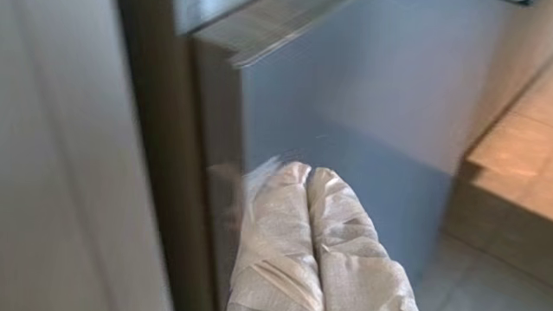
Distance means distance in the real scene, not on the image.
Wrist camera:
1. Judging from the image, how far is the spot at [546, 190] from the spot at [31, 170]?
1.345 metres.
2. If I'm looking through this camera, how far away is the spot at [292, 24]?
0.449 metres.
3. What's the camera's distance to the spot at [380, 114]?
0.636 metres.
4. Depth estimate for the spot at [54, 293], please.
0.453 metres.
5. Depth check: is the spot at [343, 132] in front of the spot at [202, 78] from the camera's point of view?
No.
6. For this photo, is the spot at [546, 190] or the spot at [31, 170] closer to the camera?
The spot at [31, 170].
